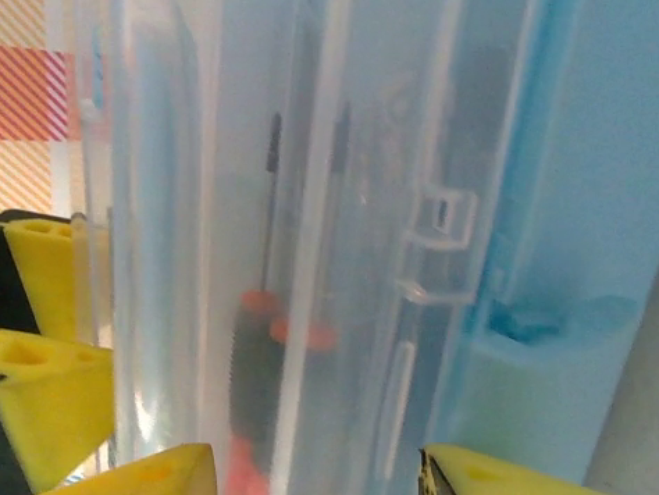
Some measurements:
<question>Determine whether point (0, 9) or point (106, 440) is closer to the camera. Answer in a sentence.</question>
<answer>Comparing point (0, 9) and point (106, 440), the smaller distance from the camera belongs to point (106, 440).</answer>
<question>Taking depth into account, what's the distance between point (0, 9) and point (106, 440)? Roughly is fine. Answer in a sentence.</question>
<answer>The direct distance between point (0, 9) and point (106, 440) works out to 0.51 meters.</answer>
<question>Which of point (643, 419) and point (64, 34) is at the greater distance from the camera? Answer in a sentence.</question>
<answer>In this photo, of point (643, 419) and point (64, 34), the more distant one is point (64, 34).</answer>
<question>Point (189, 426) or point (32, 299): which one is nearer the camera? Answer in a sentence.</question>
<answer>The nearer to the camera, of point (189, 426) and point (32, 299), is point (189, 426).</answer>
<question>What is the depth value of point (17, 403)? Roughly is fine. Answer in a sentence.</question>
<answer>The camera is separated from point (17, 403) by 0.12 meters.</answer>
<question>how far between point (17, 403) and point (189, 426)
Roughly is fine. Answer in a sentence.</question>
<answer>The distance from point (17, 403) to point (189, 426) is 0.05 meters.</answer>
